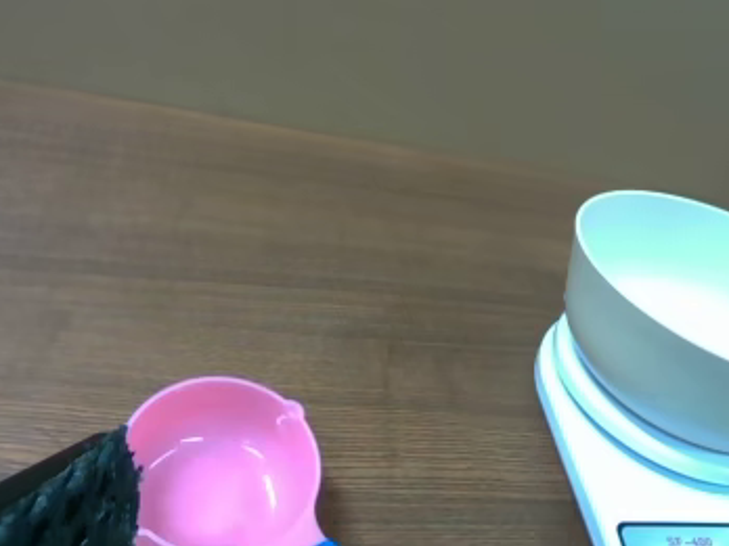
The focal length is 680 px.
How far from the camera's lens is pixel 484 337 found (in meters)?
0.409

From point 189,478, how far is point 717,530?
0.225 meters

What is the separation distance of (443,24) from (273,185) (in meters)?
0.204

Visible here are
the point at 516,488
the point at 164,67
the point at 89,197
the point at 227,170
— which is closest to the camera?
the point at 516,488

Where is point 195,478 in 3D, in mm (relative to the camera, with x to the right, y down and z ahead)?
(-65, 81, 288)

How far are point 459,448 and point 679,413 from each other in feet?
0.347

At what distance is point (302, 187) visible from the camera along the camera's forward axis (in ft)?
1.715

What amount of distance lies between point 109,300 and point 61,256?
0.047m

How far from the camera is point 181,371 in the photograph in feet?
1.140

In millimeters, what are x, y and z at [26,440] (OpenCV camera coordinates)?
(-135, 67, 301)

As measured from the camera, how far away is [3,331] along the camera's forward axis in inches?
13.79

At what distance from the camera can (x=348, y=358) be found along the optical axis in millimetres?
373

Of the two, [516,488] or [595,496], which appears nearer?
[595,496]

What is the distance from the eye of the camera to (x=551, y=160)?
2.104ft

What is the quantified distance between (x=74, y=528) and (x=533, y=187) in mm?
559

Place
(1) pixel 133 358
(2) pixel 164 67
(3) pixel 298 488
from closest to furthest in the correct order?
(3) pixel 298 488, (1) pixel 133 358, (2) pixel 164 67

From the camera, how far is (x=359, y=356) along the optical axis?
37.6 cm

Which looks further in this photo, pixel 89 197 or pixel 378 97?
pixel 378 97

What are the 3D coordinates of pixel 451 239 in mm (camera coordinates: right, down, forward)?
(65, -25, 497)

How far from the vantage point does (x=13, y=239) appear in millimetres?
409

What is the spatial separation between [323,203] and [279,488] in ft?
0.857

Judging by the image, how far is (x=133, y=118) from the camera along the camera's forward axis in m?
0.565

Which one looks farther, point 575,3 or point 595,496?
point 575,3
